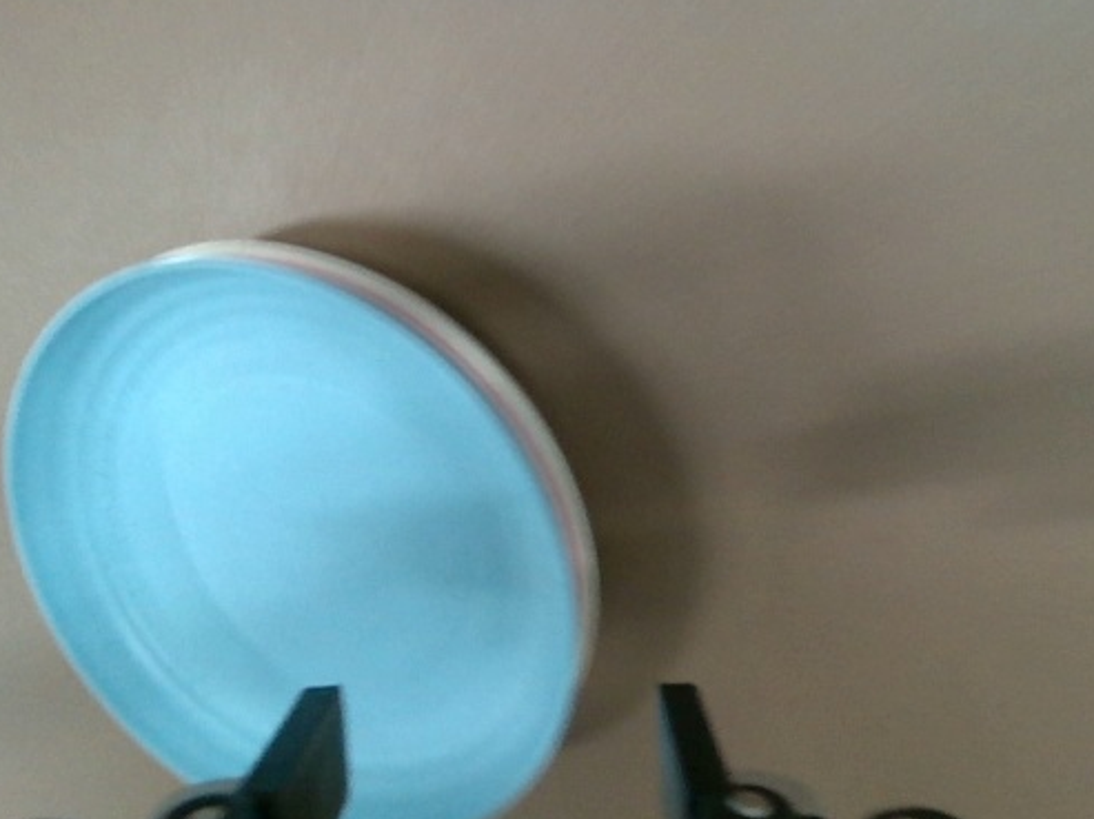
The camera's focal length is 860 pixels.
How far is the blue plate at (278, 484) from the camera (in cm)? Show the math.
Real span ≈ 18.5 cm
Edges: (9, 414), (587, 652)
Apparent span = √((587 - 9)² + (652 - 414)²) = 625 px
Distance from the camera = focal length × real span / apparent span = 860 × 18.5 / 625 = 25.5 cm
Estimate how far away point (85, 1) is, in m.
0.248
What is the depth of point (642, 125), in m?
0.217
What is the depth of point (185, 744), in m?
0.288
